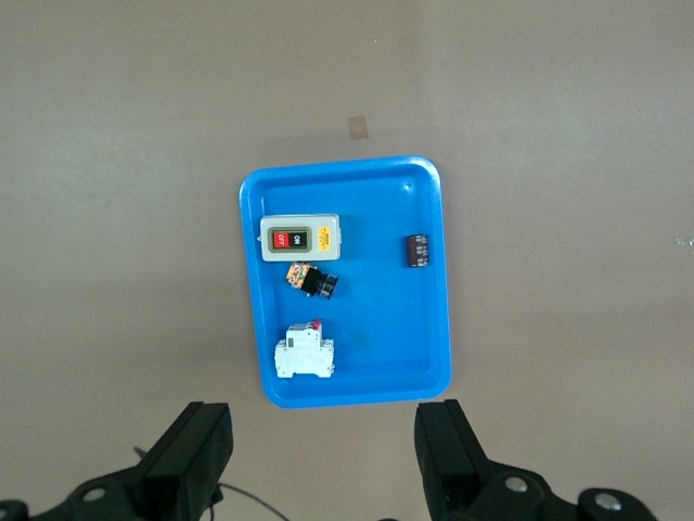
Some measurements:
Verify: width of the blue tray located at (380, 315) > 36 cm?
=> No
